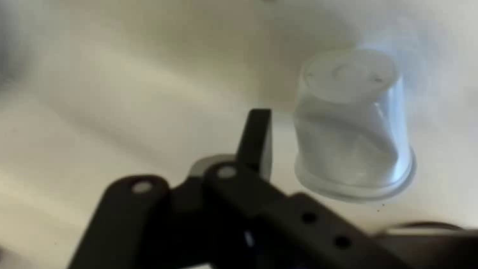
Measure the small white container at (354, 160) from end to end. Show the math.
True size ≈ 5.7 cm
Opposite edges: (351, 49), (355, 200)
Size in the image = √((355 − 351)² + (200 − 49)²) = 151 px
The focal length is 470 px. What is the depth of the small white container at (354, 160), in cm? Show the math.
Distance = focal length × true size / size in the image = 470 × 5.7 / 151 = 17.7 cm
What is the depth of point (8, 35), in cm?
18.4
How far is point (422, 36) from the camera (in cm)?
18.3
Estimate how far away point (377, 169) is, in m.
0.171
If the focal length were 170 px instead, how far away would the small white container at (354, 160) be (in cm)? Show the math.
Distance = focal length × true size / size in the image = 170 × 5.7 / 151 = 6.4 cm
